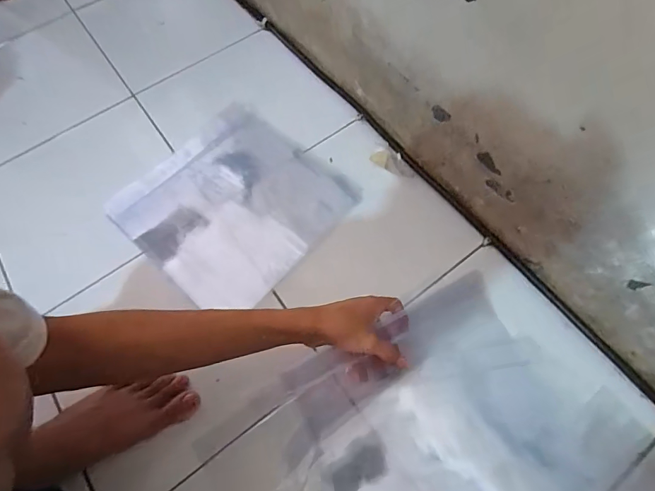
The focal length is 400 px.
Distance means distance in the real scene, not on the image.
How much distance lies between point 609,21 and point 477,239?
312mm

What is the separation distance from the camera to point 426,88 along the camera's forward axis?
20.13 inches

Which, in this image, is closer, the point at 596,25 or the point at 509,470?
the point at 596,25

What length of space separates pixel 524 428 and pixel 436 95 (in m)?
0.423

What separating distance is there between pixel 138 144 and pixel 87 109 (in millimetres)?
98

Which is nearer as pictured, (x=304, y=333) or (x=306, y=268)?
(x=304, y=333)

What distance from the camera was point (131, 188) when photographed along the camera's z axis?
2.118 ft

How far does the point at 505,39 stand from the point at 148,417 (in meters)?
0.577

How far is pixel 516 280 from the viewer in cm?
54.8

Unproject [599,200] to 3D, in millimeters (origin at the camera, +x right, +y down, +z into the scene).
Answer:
(264, -44, 382)

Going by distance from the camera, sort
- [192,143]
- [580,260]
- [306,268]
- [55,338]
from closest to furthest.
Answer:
[55,338] → [580,260] → [306,268] → [192,143]

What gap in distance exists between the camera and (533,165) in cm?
43.3

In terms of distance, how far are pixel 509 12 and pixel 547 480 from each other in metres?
0.497

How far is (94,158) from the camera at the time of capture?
2.441 ft

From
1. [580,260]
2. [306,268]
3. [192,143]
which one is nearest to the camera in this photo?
[580,260]

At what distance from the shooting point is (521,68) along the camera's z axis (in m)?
0.391

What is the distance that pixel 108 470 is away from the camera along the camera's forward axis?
487 millimetres

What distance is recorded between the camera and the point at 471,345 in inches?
19.92

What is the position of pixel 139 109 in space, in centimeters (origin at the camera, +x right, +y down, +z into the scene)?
(-34.1, -24.8, 73.8)

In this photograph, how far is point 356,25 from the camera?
0.561 meters

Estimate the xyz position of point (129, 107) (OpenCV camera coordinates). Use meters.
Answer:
(-0.357, -0.249, 0.735)

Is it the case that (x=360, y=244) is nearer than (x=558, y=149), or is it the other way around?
(x=558, y=149)
